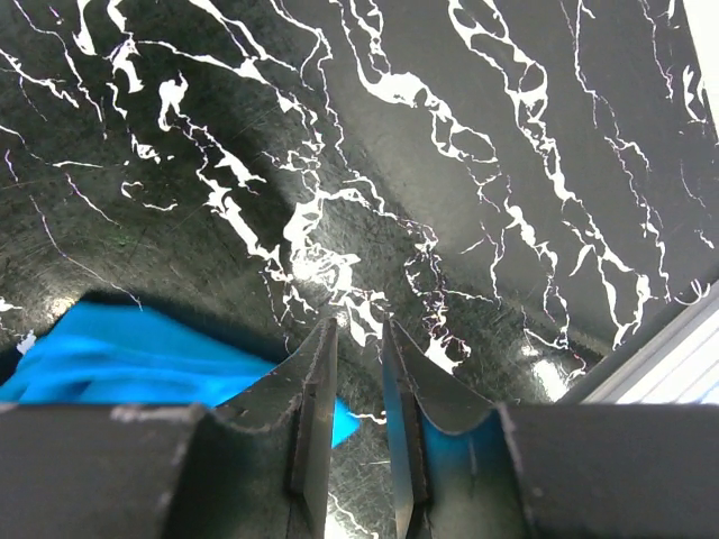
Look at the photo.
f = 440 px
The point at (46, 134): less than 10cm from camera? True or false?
false
